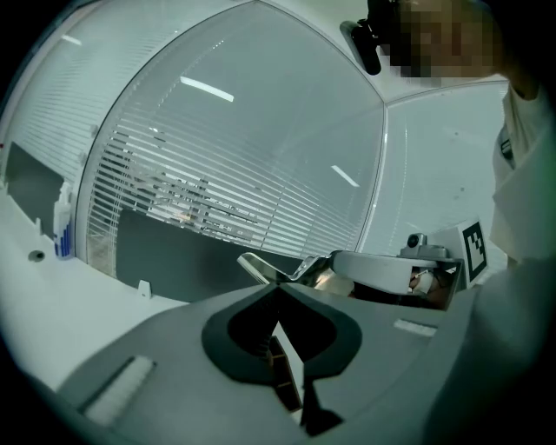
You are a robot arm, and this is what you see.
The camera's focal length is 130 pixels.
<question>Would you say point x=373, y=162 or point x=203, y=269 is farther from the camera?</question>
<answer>point x=373, y=162</answer>
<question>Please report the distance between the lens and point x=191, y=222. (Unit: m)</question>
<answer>0.33 metres</answer>
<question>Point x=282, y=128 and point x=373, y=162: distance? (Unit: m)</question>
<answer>0.63 metres</answer>
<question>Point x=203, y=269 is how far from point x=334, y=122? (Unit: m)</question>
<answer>0.79 metres</answer>
